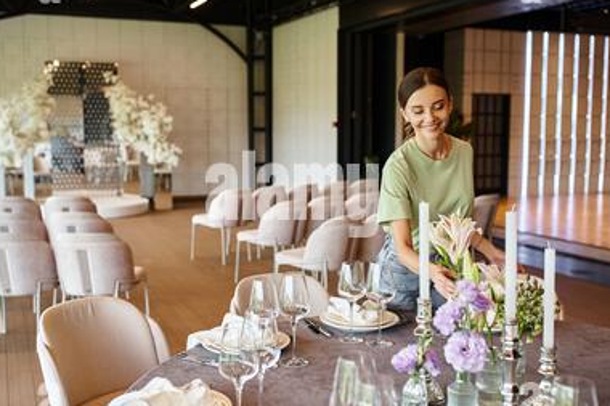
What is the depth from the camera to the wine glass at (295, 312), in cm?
249.0
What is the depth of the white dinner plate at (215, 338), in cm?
245.8
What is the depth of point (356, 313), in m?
2.723
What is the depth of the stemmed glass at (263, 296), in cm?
245.6
